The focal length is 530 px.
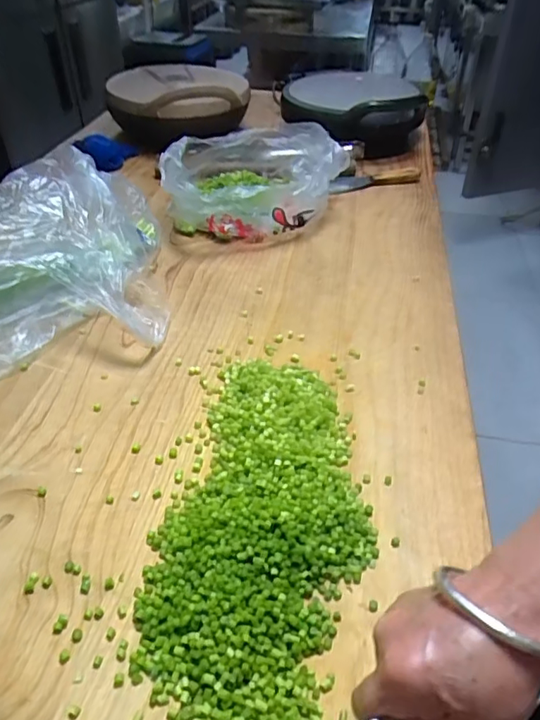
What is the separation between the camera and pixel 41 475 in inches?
19.60

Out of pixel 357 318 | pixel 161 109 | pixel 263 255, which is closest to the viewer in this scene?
pixel 357 318

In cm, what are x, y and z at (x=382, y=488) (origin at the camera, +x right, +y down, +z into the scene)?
(10.4, 11.9, 49.4)

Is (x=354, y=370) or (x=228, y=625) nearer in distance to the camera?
(x=228, y=625)

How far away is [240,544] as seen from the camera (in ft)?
1.414

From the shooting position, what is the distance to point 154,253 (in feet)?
2.577

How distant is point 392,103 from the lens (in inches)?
41.17

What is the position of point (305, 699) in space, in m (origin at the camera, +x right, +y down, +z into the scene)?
(0.024, 0.229, 0.358)

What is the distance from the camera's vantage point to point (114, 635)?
0.394m

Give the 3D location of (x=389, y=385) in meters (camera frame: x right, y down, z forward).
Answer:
(0.135, 0.029, 0.602)

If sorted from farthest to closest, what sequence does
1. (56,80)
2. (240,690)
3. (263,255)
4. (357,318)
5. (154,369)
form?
(56,80), (263,255), (357,318), (154,369), (240,690)

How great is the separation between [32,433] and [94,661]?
242 mm

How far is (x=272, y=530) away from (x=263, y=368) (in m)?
0.203

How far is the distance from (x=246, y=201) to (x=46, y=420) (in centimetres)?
41.8

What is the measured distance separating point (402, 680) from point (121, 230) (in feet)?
1.864

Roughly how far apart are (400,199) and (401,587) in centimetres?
77.1

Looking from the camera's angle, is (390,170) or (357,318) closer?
(357,318)

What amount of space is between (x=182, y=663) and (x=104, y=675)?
56 mm

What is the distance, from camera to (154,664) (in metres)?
0.377

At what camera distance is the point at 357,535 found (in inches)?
17.71

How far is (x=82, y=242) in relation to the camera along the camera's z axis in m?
0.633

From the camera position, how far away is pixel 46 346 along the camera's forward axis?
64.4 cm

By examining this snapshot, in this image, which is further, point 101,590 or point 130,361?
point 130,361
